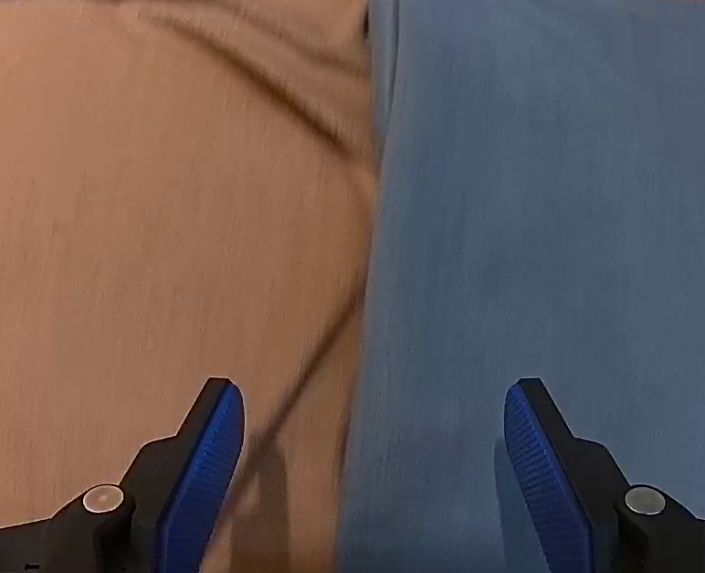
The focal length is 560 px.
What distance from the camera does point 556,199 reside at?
177 mm

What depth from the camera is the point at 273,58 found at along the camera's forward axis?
189mm

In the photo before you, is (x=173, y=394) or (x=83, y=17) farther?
(x=83, y=17)

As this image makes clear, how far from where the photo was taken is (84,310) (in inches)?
5.90

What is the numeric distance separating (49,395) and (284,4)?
6.64 inches

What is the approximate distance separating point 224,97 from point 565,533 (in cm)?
16.6

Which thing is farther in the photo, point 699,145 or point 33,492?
point 699,145

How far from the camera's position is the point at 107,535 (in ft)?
0.232

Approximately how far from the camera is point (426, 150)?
0.175m

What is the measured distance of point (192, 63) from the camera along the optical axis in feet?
0.610

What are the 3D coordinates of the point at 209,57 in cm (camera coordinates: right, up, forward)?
(-5.3, 8.3, 18.8)

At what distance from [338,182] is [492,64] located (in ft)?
0.253

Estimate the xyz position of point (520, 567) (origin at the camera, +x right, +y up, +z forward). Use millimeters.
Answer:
(45, -79, 137)

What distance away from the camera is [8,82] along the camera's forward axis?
17.3 cm

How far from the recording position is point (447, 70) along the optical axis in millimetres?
188

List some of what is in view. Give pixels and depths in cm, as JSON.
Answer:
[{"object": "orange bedspread", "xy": [72, 84], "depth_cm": 17.7}, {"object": "grey-blue garment", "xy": [621, 230], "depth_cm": 17.7}]

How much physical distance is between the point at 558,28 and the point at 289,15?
0.114m

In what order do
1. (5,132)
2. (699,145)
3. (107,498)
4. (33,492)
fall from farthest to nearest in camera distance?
(699,145)
(5,132)
(33,492)
(107,498)
